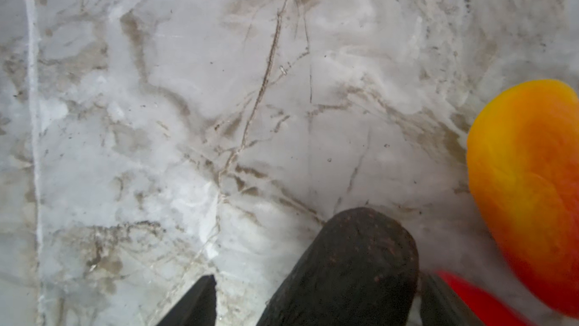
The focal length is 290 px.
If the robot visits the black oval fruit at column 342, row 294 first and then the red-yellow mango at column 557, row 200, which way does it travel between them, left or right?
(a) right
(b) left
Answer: a
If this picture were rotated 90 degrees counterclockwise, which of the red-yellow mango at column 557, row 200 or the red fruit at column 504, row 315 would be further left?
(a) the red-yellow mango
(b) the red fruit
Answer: a
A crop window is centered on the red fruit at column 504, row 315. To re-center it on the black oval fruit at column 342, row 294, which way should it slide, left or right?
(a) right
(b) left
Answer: b
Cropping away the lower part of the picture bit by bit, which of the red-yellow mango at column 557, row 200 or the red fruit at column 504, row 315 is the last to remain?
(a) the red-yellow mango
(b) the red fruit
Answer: a
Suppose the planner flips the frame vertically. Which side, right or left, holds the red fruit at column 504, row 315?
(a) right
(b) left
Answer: a
